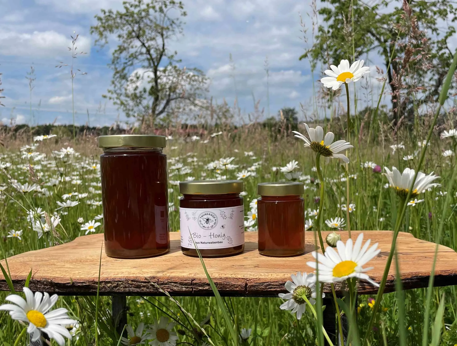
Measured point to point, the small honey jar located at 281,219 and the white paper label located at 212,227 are three inches apart.
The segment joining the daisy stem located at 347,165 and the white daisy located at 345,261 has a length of eight inches.
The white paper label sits twenty-six inches from the camera.
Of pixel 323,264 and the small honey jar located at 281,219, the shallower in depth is pixel 323,264.
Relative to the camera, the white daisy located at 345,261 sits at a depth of eighteen inches.
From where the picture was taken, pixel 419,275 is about twenty-three inches away.
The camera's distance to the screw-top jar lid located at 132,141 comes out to twenty-six inches.
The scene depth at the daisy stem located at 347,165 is twenty-five inches.
